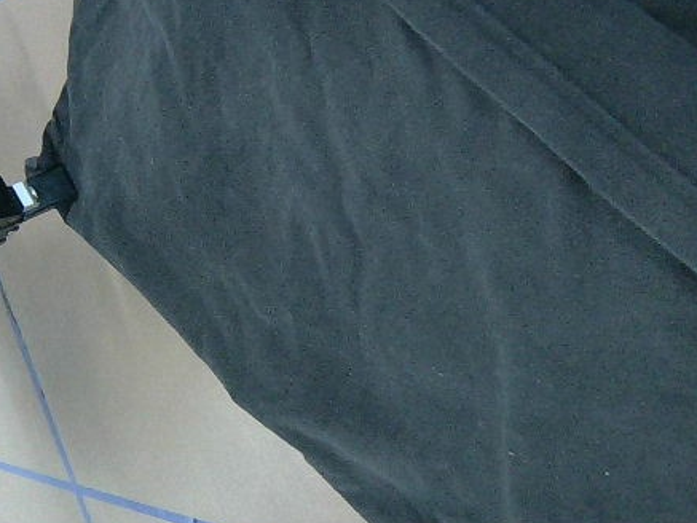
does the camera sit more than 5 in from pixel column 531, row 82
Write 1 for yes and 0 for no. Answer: 1
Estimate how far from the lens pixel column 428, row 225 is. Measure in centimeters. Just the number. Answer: 33.0
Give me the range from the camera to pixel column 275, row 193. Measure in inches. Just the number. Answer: 14.8
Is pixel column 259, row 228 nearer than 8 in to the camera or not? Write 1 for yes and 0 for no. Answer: 0
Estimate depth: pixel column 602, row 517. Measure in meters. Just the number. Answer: 0.333
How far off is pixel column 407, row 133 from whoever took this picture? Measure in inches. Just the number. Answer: 12.6
